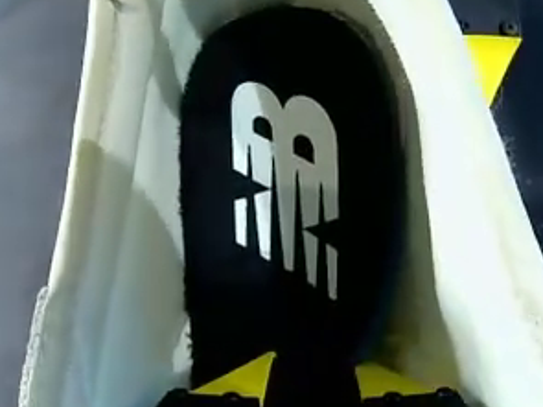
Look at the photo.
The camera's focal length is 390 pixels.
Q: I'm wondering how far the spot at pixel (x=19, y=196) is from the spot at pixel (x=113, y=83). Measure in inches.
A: 6.4 inches
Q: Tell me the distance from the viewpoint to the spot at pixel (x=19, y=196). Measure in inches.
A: 7.2 inches
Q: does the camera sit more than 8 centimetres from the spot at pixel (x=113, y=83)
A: Nope
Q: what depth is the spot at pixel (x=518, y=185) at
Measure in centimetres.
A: 12.1 centimetres
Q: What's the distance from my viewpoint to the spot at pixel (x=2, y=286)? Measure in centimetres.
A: 18.2 centimetres
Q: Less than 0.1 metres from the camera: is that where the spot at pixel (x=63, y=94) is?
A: Nope
